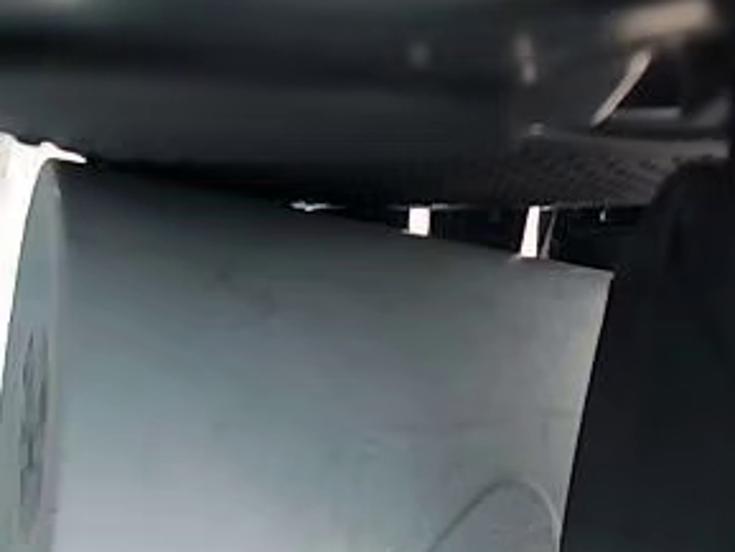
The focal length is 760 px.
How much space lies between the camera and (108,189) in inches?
2.95

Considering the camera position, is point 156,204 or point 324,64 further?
point 156,204

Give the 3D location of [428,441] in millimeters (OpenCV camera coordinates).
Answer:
(6, 16, 73)

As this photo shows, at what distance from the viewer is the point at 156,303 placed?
0.07m

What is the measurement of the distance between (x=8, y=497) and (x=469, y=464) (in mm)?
50

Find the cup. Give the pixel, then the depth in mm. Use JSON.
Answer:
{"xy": [291, 499], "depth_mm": 68}

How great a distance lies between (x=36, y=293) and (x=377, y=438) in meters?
0.04

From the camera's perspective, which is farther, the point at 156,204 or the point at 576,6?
the point at 156,204

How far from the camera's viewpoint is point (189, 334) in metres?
0.07

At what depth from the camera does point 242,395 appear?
0.228 feet

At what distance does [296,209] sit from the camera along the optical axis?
80mm

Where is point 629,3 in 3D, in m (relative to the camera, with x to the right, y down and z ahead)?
(0.015, -0.015, 0.048)

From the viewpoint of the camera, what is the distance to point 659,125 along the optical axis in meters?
0.06

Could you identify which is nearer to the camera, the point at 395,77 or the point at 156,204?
the point at 395,77

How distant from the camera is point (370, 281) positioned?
0.08m

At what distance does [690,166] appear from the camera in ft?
0.17

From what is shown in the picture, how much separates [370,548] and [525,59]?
0.04 metres

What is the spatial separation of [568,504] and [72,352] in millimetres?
46
